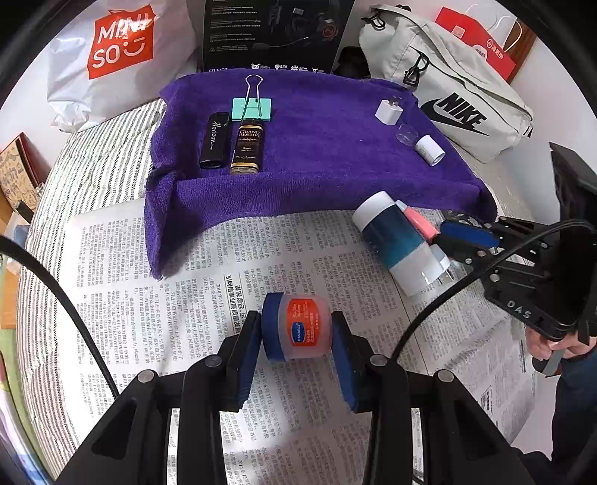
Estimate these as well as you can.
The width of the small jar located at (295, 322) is 34 millimeters.
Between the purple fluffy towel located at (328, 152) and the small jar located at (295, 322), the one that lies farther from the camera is the purple fluffy towel.
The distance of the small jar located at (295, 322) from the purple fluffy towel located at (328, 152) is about 170 millimeters.
